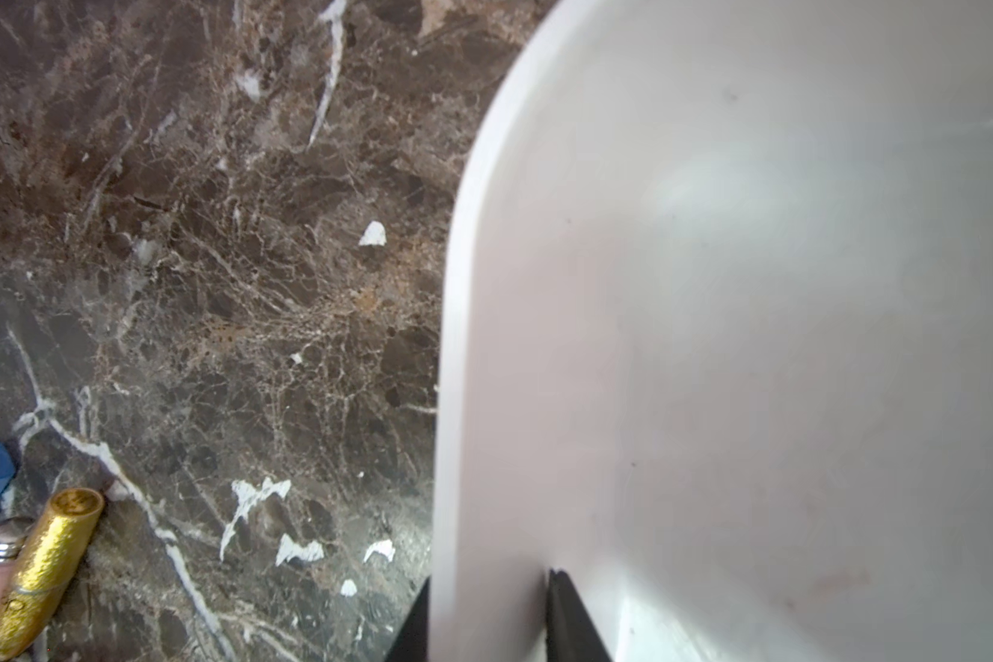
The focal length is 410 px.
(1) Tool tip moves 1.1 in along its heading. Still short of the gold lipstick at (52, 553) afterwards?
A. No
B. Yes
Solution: B. Yes
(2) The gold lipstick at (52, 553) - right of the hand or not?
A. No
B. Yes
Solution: A. No
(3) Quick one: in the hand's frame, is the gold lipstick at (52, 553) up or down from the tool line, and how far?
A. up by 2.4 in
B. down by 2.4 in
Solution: B. down by 2.4 in
